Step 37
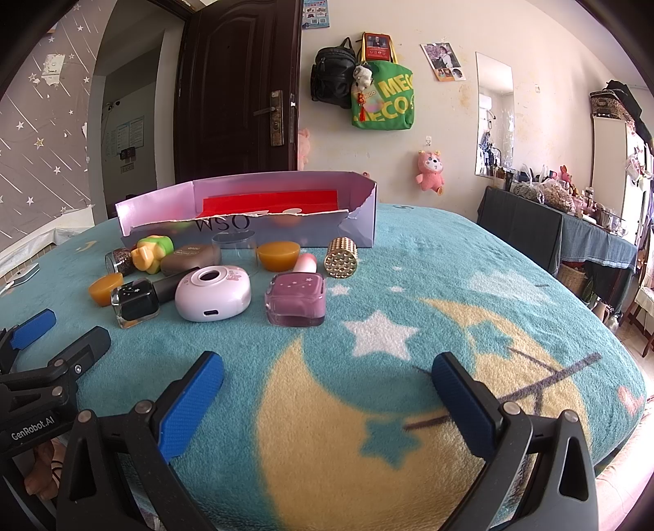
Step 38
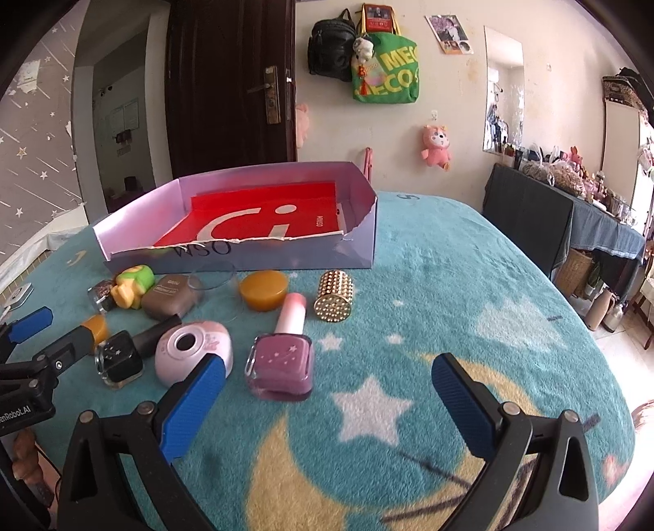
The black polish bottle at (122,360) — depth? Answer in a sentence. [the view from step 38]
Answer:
The depth of the black polish bottle at (122,360) is 114 mm.
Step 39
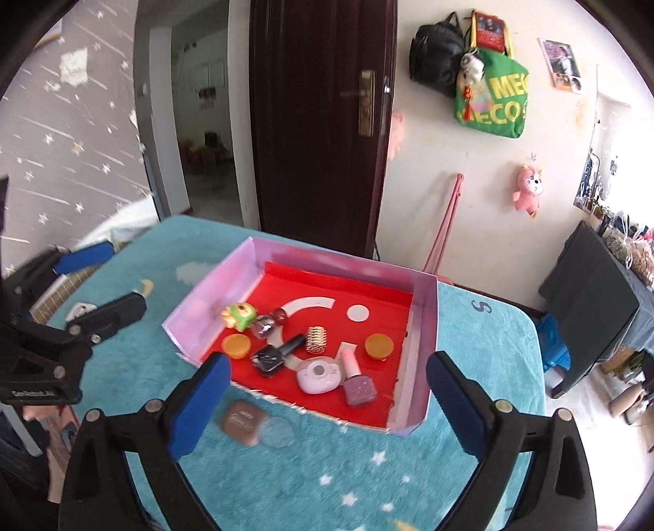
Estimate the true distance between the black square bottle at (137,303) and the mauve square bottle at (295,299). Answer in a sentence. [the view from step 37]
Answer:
A straight line from the black square bottle at (137,303) to the mauve square bottle at (295,299) would be 108 mm long.
